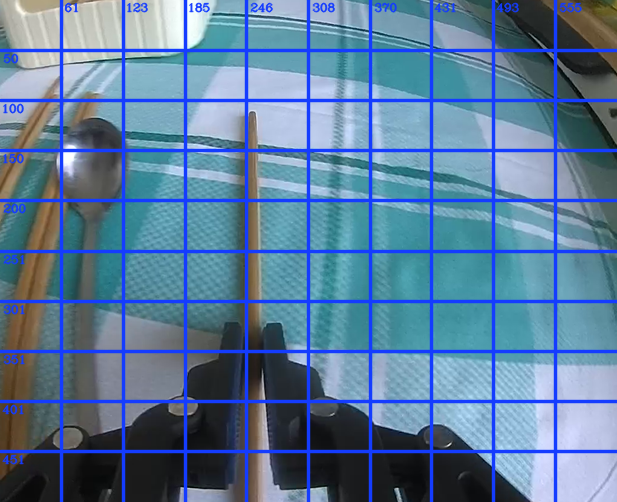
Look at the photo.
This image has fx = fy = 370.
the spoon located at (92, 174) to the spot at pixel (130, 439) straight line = 0.123 m.
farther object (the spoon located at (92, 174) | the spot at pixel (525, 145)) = The spot at pixel (525, 145).
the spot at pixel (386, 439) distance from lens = 0.072 m.
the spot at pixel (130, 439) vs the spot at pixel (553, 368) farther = The spot at pixel (553, 368).
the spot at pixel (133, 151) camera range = 0.167 m.
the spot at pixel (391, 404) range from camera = 0.123 m.
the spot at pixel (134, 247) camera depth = 0.139 m.
